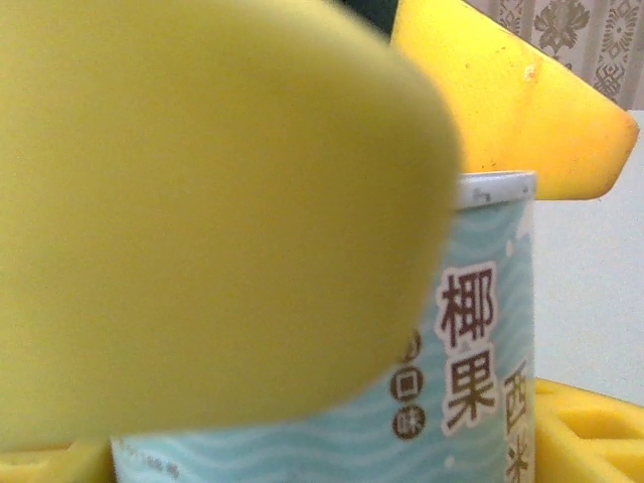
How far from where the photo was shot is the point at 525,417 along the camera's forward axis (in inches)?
2.48

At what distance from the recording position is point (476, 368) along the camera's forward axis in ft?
0.182

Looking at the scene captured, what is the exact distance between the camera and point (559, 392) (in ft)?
0.249

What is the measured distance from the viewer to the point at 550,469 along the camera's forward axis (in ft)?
0.185

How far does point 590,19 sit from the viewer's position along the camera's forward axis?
0.504 m

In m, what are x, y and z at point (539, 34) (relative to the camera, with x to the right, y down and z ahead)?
(0.306, -0.294, 0.552)

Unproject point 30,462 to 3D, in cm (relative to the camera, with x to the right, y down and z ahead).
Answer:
(-4.4, 3.3, 5.8)

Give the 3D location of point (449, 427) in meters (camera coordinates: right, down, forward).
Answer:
(0.017, 0.026, 0.054)

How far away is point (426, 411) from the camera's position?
0.052 meters

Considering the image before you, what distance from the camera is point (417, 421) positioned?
0.168ft

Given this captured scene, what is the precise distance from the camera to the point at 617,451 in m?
0.058

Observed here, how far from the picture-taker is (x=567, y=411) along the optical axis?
0.229 feet
